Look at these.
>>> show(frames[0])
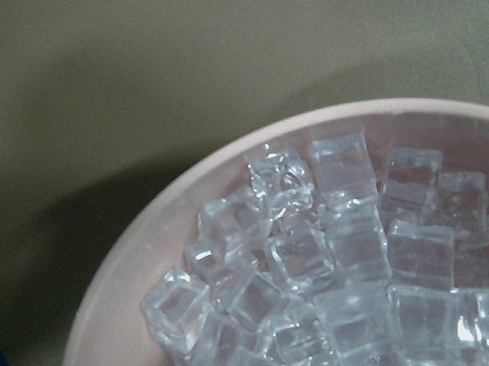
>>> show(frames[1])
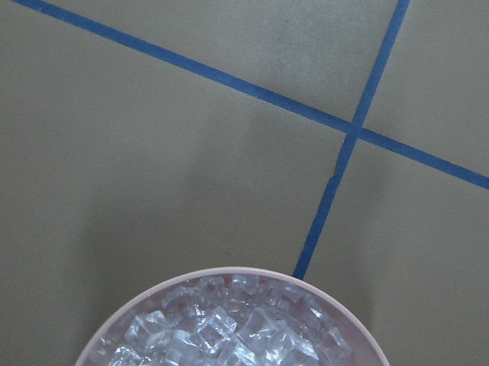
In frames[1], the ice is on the left.
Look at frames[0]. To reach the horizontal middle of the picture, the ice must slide left.
